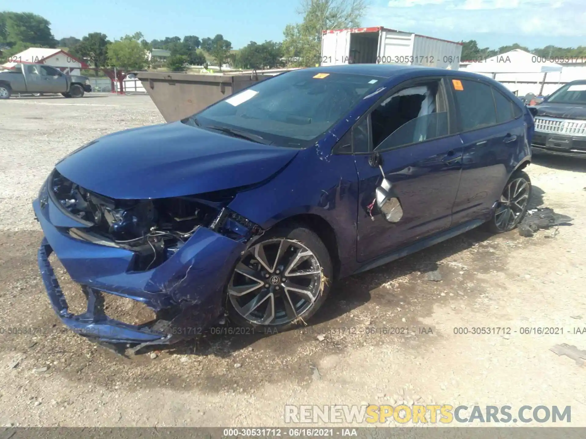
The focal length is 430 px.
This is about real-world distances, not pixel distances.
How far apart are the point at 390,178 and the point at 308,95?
983mm

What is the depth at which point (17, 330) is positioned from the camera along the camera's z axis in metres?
2.82

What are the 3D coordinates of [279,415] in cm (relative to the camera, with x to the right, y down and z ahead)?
(-7, 105, 228)

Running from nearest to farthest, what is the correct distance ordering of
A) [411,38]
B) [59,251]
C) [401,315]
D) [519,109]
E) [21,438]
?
[21,438]
[59,251]
[401,315]
[519,109]
[411,38]

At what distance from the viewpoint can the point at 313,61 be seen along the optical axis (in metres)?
38.9

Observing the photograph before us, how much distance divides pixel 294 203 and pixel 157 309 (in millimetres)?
984

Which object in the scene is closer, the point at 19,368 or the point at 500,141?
the point at 19,368

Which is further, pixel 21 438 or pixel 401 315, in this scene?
pixel 401 315

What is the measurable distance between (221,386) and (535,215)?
14.3ft

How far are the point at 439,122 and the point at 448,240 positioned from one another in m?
1.59

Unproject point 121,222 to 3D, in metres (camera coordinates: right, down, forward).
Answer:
(-0.97, 0.02, 2.42)

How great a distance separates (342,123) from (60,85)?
22158 millimetres

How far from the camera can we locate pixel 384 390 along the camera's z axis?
248cm

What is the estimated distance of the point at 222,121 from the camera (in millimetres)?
3445

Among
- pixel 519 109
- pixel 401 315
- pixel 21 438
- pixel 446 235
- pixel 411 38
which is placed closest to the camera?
pixel 21 438

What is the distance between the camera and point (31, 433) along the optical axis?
82.1 inches

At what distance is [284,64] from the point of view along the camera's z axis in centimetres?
4153

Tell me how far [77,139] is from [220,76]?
4250 mm

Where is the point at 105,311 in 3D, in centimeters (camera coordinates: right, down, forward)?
(-133, 65, 303)

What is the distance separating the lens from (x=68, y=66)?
4809 cm

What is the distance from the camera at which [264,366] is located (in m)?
2.61

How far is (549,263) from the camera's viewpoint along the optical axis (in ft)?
13.8

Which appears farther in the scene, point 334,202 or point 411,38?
point 411,38
